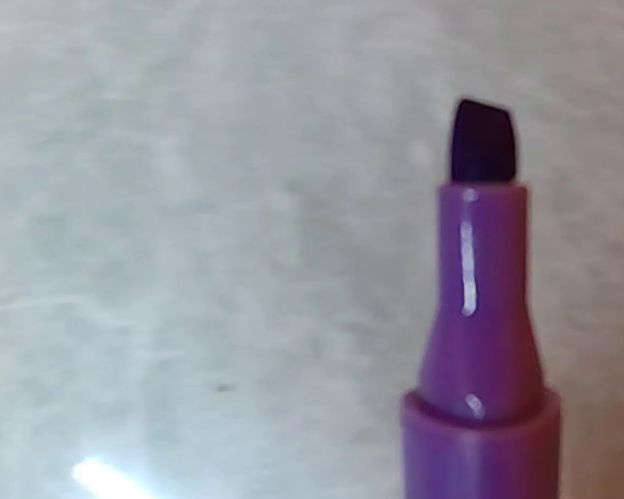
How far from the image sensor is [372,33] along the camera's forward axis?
0.140 m

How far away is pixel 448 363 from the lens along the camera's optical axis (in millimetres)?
57

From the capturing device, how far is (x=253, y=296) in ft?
0.464

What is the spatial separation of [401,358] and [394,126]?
44 mm

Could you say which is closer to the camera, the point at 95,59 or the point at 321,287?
the point at 321,287

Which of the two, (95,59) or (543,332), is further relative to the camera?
(95,59)

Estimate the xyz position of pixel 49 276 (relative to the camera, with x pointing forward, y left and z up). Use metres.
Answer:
(0.156, 0.061, -0.005)

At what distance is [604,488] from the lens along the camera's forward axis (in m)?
0.120

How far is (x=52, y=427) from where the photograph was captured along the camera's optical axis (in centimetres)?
15.3

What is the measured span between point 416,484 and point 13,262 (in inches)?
5.13

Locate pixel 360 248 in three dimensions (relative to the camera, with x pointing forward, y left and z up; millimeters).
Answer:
(136, -9, 0)

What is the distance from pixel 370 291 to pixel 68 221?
0.072 meters

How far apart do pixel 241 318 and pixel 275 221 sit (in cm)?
2.0

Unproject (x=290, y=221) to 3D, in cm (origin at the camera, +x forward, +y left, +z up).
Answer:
(14.1, 0.4, 0.5)

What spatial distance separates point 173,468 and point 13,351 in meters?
0.050

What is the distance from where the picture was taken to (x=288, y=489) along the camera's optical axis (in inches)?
5.36

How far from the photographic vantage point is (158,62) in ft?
0.501

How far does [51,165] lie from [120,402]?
0.056 m

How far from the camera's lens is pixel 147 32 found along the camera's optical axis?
155mm

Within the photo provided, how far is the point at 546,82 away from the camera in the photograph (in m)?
0.129

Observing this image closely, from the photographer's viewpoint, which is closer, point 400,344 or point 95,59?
point 400,344
